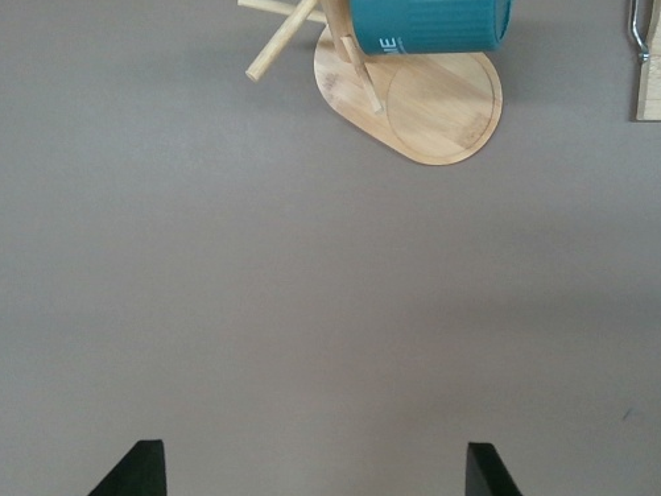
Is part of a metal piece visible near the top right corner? Yes, a bit of shiny metal shows beside a piece of wood there.
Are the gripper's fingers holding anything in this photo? No, they're empty.
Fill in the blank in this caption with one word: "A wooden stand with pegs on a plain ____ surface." Gray
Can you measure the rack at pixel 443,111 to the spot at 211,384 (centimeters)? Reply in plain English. Straight-line distance, the rack at pixel 443,111 to the spot at 211,384: 43.9 centimetres.
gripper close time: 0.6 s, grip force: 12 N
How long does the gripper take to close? 0.6 s
